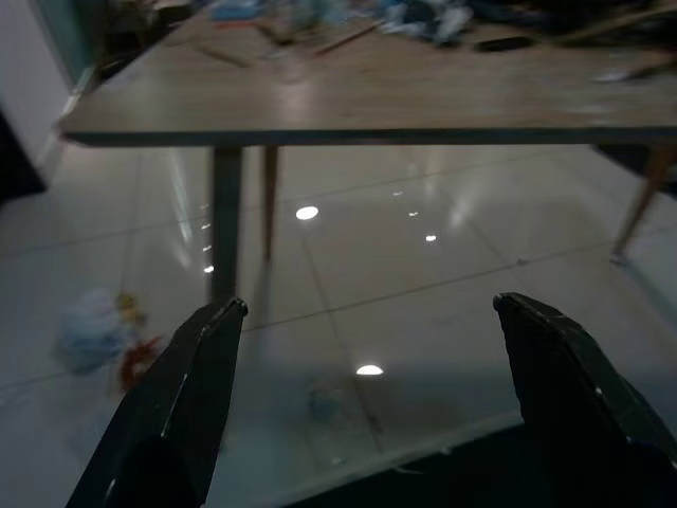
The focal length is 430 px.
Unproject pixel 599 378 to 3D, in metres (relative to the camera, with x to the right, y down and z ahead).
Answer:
(0.043, 0.021, 0.073)

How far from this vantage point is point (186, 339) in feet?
0.275

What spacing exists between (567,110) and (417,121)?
0.162 meters

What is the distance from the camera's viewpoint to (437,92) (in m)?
0.486

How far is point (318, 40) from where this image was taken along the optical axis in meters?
0.651

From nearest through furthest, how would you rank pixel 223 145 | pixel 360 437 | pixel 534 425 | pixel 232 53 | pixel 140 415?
pixel 140 415
pixel 534 425
pixel 223 145
pixel 232 53
pixel 360 437

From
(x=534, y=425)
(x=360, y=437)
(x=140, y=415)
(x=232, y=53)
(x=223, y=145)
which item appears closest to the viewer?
(x=140, y=415)

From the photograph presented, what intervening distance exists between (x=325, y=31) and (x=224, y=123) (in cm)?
33.9

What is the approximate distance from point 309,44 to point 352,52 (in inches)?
2.88

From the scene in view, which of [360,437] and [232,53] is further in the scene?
[360,437]

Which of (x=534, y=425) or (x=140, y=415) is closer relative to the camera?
(x=140, y=415)

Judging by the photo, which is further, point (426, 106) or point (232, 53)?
point (232, 53)

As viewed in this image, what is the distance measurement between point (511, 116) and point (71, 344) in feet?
3.673

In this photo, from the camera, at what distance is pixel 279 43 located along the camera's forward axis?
0.628 metres

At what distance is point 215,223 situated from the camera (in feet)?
1.861

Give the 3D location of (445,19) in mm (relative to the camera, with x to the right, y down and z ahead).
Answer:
(147, -344, 629)

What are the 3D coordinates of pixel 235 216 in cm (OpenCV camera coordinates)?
(-14.5, -4.9, 56.5)

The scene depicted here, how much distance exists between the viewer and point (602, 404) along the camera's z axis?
0.069 meters

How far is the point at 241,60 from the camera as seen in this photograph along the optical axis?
58.4 centimetres

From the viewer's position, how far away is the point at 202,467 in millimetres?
77

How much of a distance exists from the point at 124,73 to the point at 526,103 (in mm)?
485

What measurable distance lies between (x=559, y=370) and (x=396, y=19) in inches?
28.32

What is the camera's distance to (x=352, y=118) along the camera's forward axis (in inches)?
16.90
